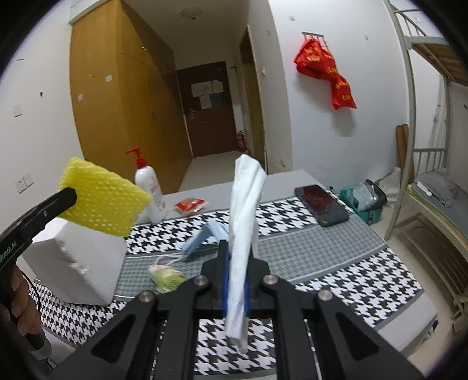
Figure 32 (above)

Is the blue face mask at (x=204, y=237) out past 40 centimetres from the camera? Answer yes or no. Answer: no
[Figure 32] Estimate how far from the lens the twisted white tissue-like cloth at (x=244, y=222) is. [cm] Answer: 10.1 centimetres or so.
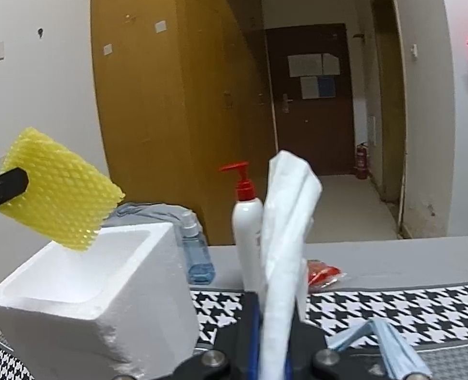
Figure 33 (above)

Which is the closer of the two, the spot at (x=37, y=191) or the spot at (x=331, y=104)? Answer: The spot at (x=37, y=191).
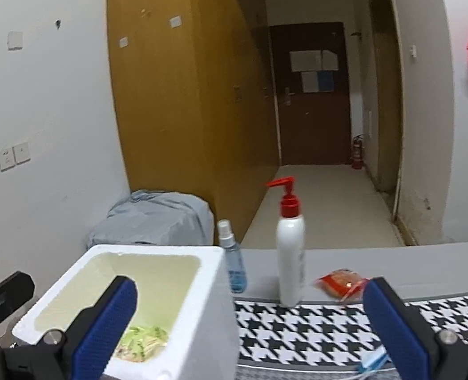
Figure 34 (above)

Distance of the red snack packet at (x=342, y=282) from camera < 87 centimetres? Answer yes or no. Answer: yes
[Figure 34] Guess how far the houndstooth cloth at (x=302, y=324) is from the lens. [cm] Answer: It's roughly 35.6 centimetres from the lens.
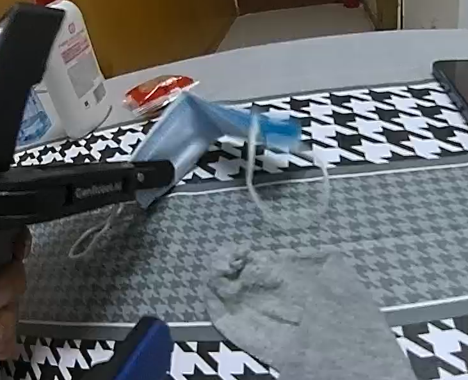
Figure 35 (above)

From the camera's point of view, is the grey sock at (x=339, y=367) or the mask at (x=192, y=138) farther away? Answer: The mask is further.
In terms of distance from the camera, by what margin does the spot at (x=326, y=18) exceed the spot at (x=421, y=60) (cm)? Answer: By about 268.0 centimetres.
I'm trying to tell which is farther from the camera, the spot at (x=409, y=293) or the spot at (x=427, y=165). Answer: It would be the spot at (x=427, y=165).
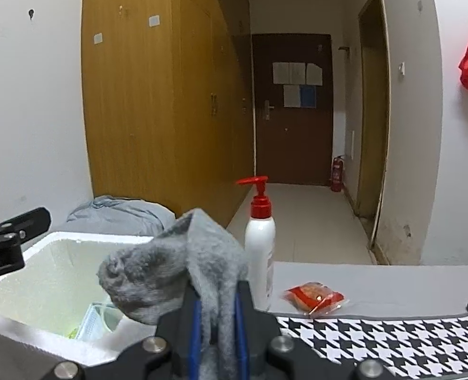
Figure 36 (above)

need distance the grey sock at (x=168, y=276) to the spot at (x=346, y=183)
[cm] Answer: roughly 350.0 centimetres
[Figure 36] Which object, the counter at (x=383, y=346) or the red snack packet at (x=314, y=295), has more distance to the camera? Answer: The red snack packet sits farther back.
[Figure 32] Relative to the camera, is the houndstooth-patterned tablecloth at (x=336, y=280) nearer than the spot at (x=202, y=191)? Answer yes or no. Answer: yes
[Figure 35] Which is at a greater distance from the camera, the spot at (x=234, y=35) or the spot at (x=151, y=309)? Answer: Looks like the spot at (x=234, y=35).
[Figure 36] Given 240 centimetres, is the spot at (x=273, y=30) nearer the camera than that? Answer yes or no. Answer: no
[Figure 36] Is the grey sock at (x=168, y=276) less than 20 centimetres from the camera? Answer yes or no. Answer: yes
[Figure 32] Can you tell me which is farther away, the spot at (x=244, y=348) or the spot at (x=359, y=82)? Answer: The spot at (x=359, y=82).
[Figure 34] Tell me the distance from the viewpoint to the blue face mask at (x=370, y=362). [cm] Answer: It's about 24.0 centimetres away.
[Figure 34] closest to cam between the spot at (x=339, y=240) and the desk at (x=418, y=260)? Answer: The desk at (x=418, y=260) is in front.
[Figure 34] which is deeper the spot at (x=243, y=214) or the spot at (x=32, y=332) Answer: That's the spot at (x=243, y=214).
